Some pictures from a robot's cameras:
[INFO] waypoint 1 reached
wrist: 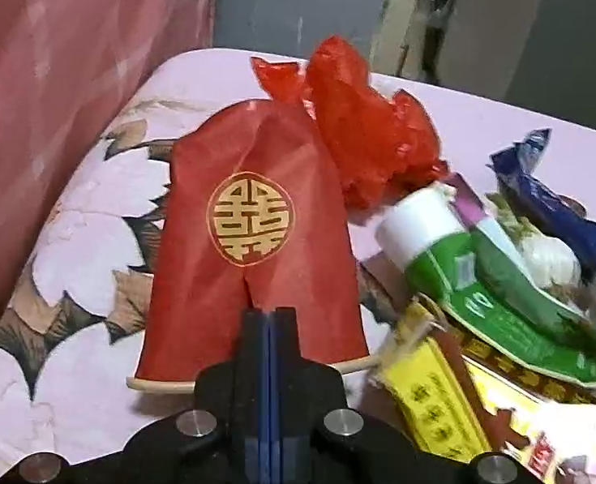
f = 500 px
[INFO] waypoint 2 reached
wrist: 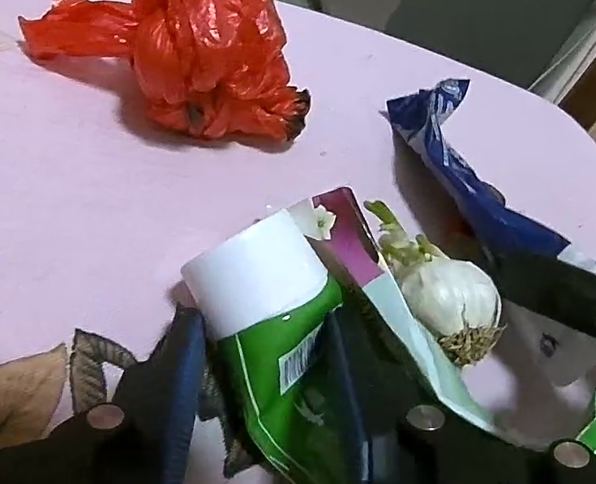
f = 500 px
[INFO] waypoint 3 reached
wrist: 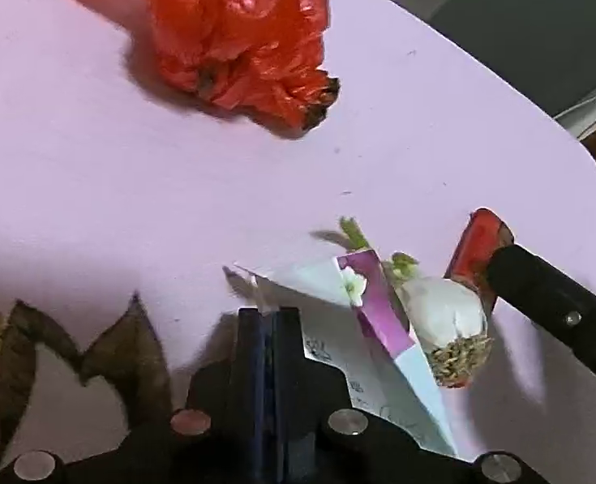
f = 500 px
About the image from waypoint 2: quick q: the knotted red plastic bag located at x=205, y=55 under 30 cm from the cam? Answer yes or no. yes
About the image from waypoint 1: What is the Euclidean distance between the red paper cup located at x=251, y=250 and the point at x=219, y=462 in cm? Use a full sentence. The estimated distance from the point at x=219, y=462 to the red paper cup located at x=251, y=250 is 6.7 cm.
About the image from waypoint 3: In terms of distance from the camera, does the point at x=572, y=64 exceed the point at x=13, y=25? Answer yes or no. yes
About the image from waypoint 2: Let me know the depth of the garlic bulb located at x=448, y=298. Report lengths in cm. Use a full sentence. Seen from the camera, the garlic bulb located at x=448, y=298 lies at a depth of 14.1 cm.
